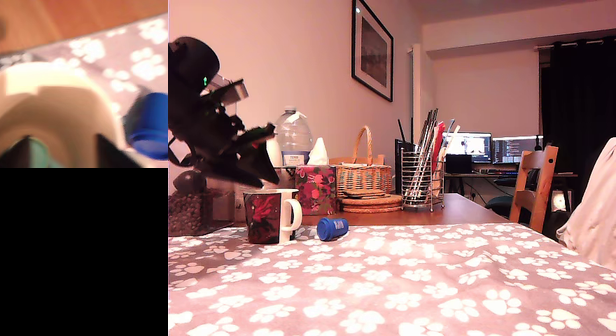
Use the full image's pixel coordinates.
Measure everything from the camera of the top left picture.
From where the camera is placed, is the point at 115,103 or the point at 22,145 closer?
the point at 22,145

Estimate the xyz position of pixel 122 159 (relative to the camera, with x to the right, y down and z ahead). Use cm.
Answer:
(1.3, 2.6, 10.6)

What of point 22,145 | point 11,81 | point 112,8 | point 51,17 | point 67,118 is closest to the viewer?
point 22,145

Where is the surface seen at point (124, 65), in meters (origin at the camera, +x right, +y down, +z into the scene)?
(0.037, -0.017, 0.276)

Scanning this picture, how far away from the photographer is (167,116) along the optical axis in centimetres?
22.6

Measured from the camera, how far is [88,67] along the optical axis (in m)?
0.259

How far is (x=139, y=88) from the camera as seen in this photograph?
26.7 centimetres

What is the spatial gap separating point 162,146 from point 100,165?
0.376ft

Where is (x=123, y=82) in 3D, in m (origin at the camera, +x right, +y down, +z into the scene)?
(0.034, -0.001, 0.258)

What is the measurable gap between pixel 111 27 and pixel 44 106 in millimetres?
136

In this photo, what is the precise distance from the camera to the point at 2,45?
257mm

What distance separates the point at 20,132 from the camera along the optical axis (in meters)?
0.213

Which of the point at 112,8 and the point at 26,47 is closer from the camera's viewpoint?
the point at 26,47

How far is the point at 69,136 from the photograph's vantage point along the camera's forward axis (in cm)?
20.6

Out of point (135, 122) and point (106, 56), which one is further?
point (106, 56)

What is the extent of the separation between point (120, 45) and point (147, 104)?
2.85 inches

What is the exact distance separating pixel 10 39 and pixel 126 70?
0.107 metres

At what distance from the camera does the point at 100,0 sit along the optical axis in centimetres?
31.3

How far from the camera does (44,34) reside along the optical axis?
0.274 meters

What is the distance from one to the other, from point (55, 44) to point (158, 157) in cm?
12.7

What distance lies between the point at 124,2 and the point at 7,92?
19.4 cm

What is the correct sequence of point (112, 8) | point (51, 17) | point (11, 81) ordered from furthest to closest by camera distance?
point (112, 8), point (51, 17), point (11, 81)

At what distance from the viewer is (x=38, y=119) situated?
0.208 m
